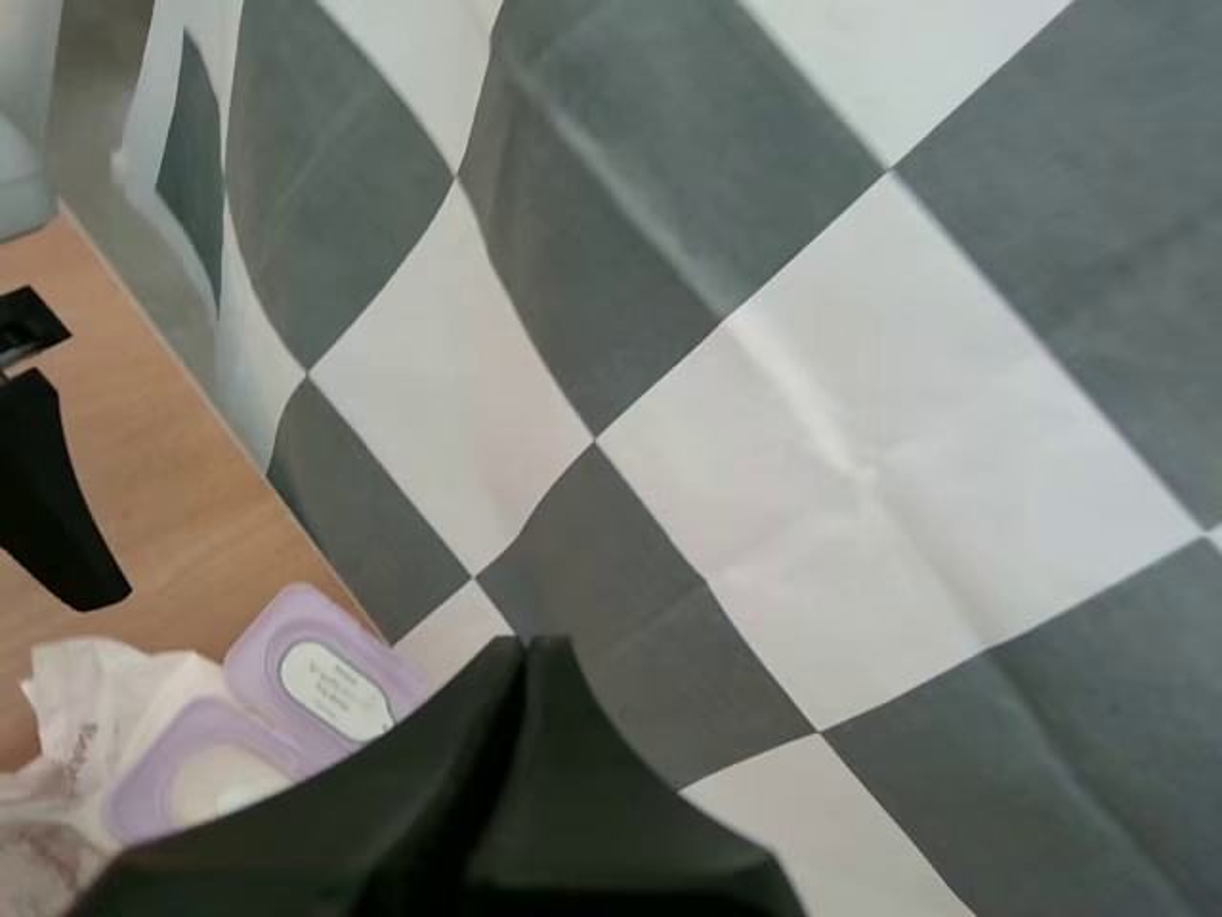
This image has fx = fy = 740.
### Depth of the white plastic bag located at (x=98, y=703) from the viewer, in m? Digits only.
0.312

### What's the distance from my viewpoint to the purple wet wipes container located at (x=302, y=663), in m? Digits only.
0.352

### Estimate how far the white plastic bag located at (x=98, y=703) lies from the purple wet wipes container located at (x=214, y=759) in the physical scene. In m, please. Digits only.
0.054

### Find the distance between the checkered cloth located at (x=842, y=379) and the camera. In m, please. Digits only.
0.273

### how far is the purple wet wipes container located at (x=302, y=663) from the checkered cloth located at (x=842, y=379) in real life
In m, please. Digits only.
0.277

